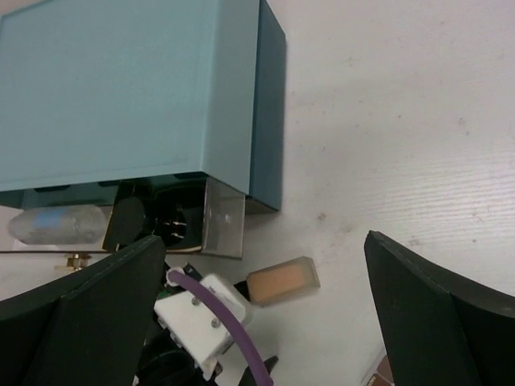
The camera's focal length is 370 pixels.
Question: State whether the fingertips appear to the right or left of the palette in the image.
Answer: left

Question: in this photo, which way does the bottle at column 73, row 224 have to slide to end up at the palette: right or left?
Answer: right

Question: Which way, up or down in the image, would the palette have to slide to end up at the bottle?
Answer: up

